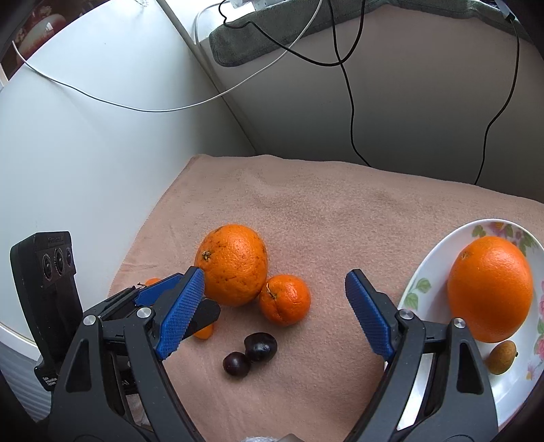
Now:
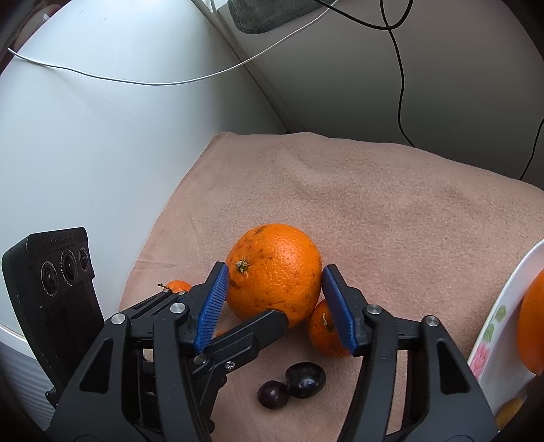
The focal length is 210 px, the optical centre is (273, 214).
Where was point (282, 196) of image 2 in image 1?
[244, 206]
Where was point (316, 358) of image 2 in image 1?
[267, 326]
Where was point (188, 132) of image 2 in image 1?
[170, 153]
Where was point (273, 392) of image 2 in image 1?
[235, 362]
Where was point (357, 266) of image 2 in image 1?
[299, 255]
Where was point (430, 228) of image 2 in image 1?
[359, 225]
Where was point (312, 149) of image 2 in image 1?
[269, 169]
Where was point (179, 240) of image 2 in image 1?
[160, 245]
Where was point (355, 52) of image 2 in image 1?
[312, 83]
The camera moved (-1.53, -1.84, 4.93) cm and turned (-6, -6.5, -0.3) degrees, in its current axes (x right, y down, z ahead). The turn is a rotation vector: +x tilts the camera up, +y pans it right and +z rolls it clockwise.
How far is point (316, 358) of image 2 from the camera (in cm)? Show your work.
In image 1: (267, 326)
Lens distortion: too large to triangulate
Estimated depth ≈ 11.9 cm
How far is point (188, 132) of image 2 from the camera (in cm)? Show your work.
In image 1: (170, 153)
Lens distortion: too large to triangulate
Estimated depth ≈ 28.9 cm
